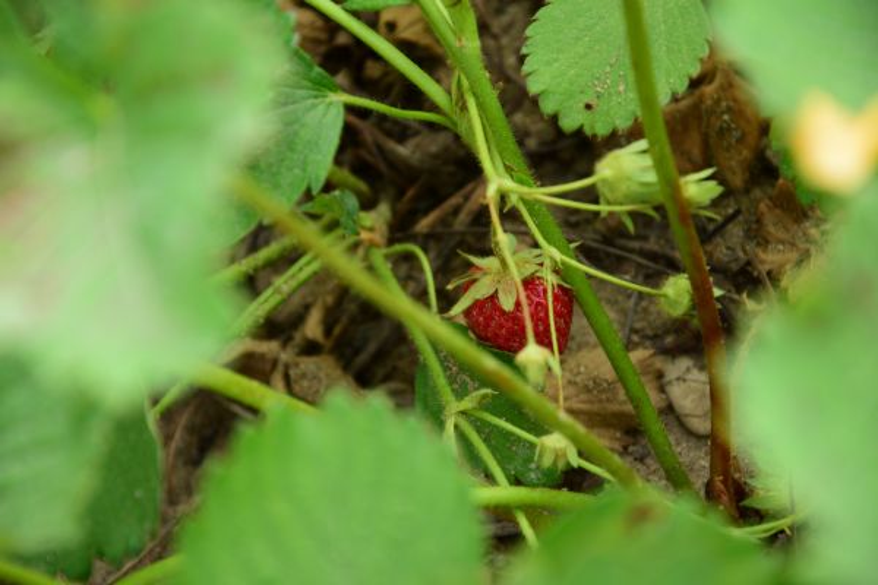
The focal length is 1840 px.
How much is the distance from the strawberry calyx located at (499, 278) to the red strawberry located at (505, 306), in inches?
approx. 0.3 inches

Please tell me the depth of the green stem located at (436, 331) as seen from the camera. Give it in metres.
approx. 0.320 metres

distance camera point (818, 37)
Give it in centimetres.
approx. 30.5 centimetres

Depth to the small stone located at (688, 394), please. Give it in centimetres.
approx. 48.6 centimetres

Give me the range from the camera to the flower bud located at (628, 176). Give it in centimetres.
approx. 39.7 centimetres

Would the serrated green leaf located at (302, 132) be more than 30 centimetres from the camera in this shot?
yes

